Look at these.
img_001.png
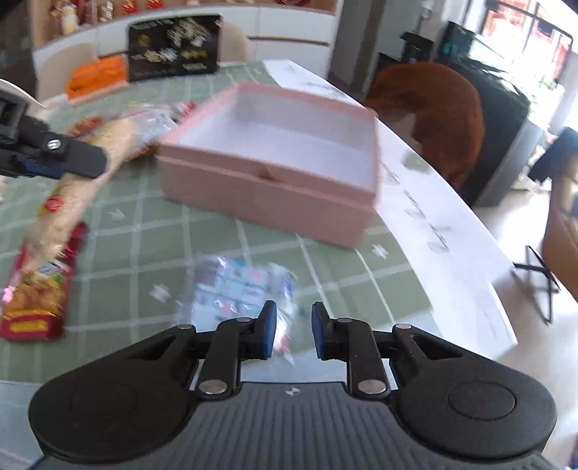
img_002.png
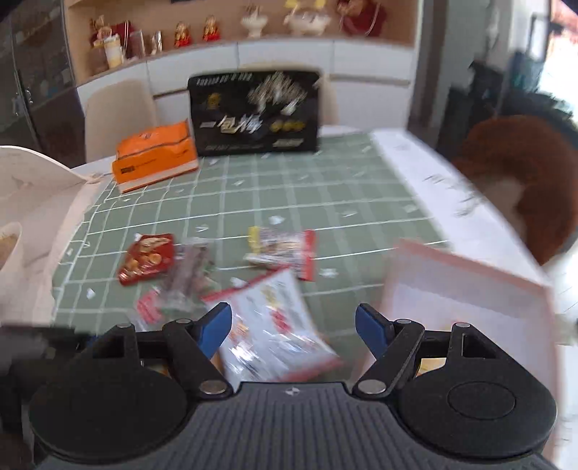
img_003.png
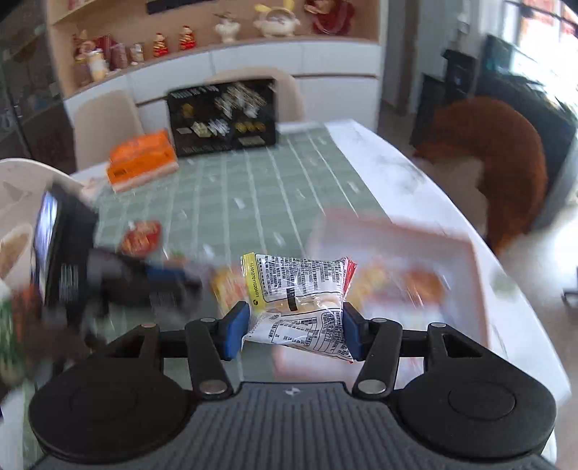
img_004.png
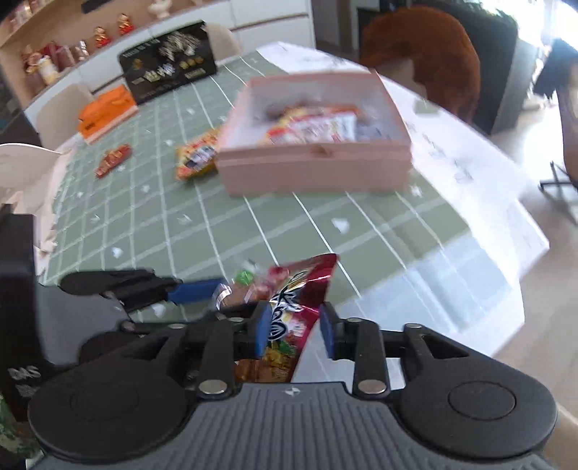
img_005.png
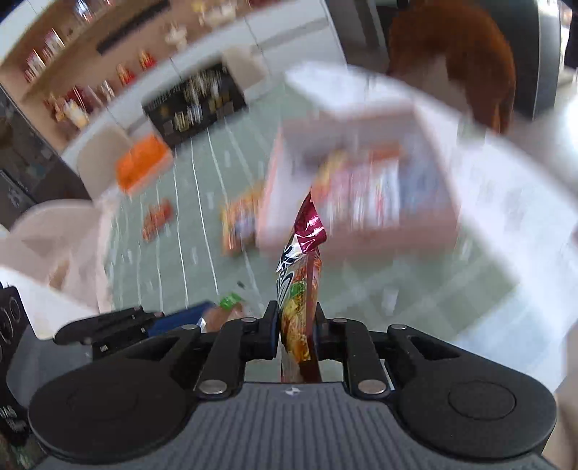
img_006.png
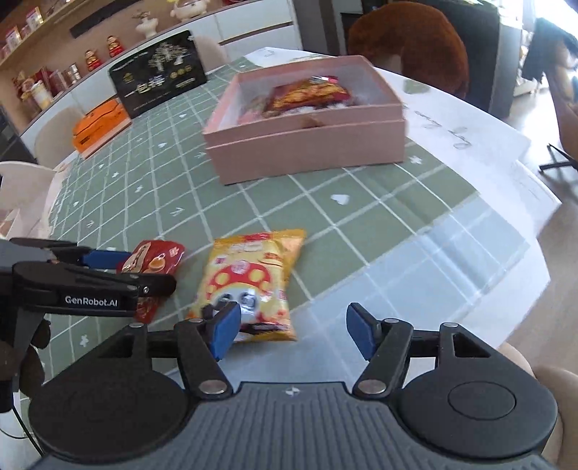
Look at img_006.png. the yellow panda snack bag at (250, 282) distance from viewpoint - 18.3 centimetres
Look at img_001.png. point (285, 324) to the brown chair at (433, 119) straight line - 88.2 centimetres
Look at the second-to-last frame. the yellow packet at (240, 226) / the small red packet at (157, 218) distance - 22.3 centimetres
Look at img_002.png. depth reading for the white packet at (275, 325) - 20.9 centimetres
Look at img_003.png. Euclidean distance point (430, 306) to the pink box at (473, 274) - 6.7 centimetres
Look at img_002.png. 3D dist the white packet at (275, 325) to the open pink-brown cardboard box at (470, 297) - 21.6 centimetres
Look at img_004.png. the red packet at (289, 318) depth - 12.3 centimetres
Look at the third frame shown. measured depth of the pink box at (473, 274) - 26.6 centimetres
